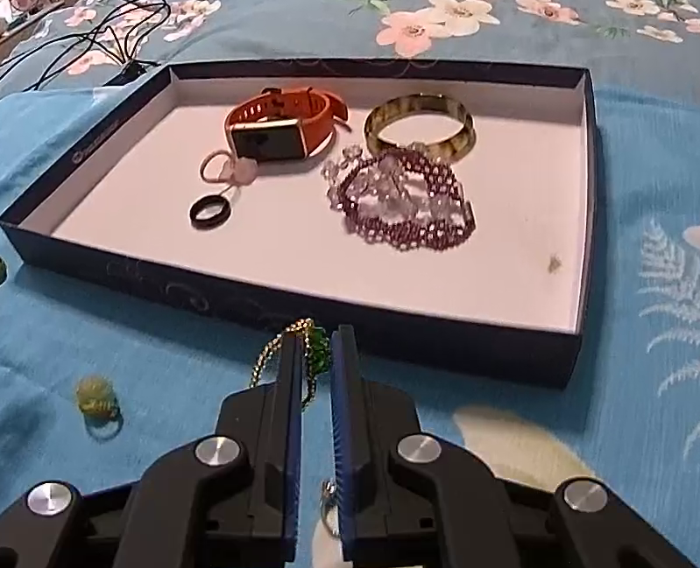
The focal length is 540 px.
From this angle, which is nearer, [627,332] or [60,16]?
[627,332]

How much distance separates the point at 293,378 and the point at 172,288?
13.8cm

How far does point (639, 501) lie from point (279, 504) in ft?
0.425

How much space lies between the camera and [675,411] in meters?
0.162

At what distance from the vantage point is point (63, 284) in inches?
10.25

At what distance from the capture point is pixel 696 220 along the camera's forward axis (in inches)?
8.46

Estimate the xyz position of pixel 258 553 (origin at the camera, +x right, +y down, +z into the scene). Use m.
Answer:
(-0.012, 0.040, 0.071)

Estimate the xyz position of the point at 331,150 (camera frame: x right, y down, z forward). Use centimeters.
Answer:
(-1.0, -7.6, 30.0)

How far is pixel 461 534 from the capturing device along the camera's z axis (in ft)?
0.217

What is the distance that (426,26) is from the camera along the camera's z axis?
523 mm

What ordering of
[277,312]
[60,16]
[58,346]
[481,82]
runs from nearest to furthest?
[277,312], [58,346], [481,82], [60,16]

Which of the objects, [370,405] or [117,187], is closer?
[370,405]

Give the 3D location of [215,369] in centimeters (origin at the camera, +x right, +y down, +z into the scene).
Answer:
(-5.4, 3.5, 21.1)

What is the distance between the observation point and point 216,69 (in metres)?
0.356

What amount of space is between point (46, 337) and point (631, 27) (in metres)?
0.670

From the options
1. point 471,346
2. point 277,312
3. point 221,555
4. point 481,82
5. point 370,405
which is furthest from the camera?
point 481,82

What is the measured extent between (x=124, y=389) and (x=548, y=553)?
187mm

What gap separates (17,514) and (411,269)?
188mm

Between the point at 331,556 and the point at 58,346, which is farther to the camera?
the point at 58,346

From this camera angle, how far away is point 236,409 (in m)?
0.095

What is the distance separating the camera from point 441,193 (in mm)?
247

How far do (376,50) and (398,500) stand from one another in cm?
51.2

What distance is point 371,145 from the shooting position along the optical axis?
28.7 centimetres
